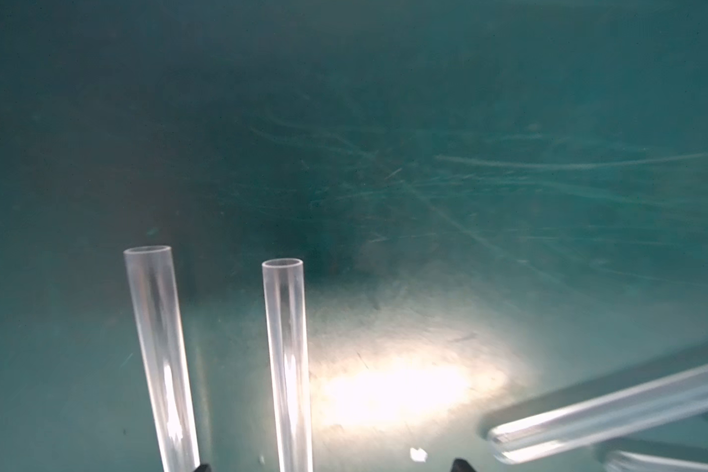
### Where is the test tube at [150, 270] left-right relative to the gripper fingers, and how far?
left 0.072 meters

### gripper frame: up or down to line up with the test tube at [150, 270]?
up

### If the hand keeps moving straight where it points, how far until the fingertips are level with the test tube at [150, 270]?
0.055 meters

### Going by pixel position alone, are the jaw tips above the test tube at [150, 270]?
no

